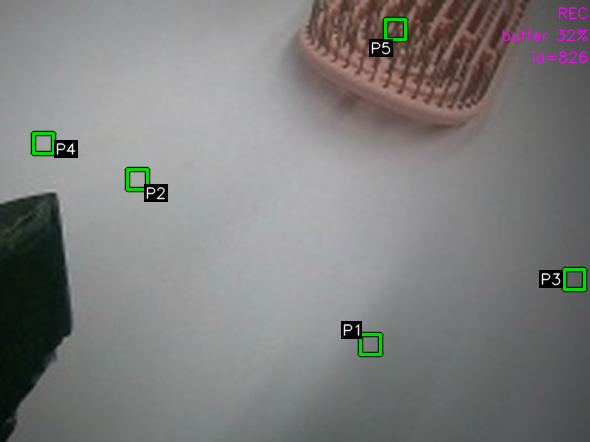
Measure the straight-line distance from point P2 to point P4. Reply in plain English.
That's roughly 3.3 centimeters.
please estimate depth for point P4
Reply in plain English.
The camera is 19.3 centimeters from point P4.
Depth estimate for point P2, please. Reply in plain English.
19.0 centimeters from the camera.
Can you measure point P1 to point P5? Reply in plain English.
About 10.7 centimeters.
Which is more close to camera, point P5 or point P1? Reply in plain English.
Point P1 is closer.
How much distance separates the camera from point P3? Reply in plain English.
Estimated at 18.8 centimeters.
